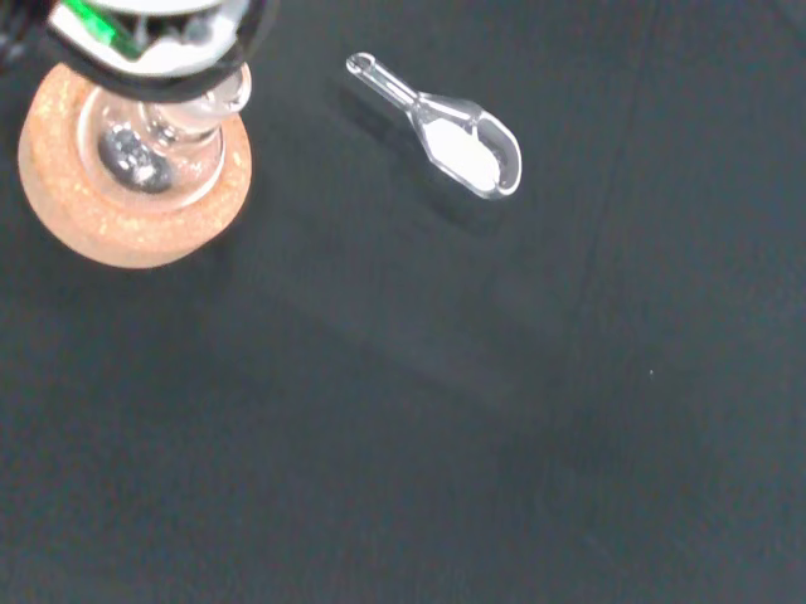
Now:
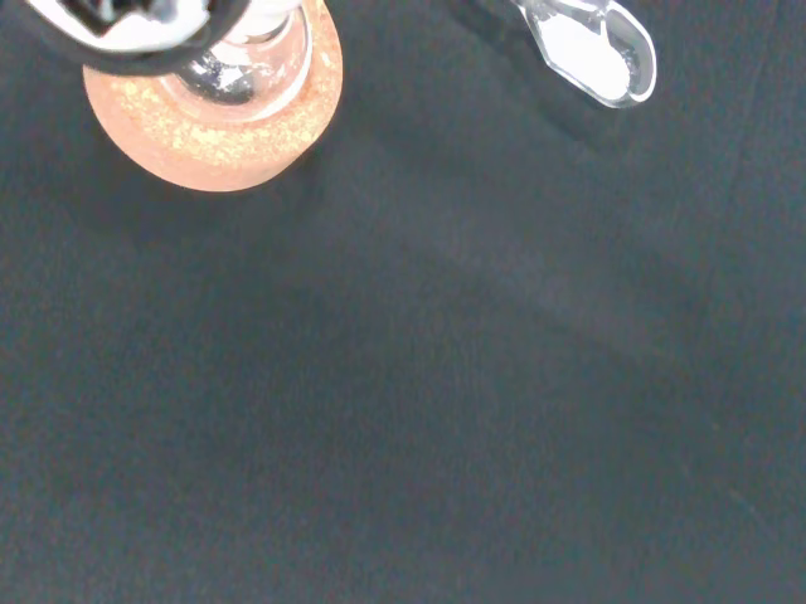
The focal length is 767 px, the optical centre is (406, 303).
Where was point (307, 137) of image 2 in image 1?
[219, 224]
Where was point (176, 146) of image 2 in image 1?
[102, 232]
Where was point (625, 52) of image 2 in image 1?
[495, 151]
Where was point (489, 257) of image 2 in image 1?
[379, 326]
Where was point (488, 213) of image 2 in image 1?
[378, 287]
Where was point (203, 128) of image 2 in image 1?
[126, 217]
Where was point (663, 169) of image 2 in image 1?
[529, 250]
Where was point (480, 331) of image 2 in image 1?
[370, 392]
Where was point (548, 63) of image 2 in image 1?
[431, 159]
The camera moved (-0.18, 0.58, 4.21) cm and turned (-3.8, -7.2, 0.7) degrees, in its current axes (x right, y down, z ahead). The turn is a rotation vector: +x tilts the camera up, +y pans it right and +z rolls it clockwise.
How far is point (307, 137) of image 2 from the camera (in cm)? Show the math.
Match in image 1: (219, 224)
Lens distortion: small
With the camera's turn undone = (219, 224) rotated by (3.8, 7.2, -0.7) degrees = (316, 176)
Parallax in y = 176 - 137 = 39 px
Pixels from centre = 176 - 303 = -127 px
Depth = (focal length * move down - pixels from centre * move ahead) / parallax = (767 * 0.58 - (-127) * 4.21) / 39 = (444.86 - (-534.67)) / 39 = 979.53 / 39 = 25.1 cm
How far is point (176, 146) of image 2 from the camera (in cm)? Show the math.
Match in image 1: (102, 232)
Lens distortion: small
With the camera's turn undone = (102, 232) rotated by (3.8, 7.2, -0.7) degrees = (206, 187)
Parallax in y = 187 - 146 = 41 px
Pixels from centre = 187 - 303 = -116 px
Depth = (focal length * move down - pixels from centre * move ahead) / parallax = (767 * 0.58 - (-116) * 4.21) / 41 = (444.86 - (-488.36)) / 41 = 933.22 / 41 = 22.8 cm
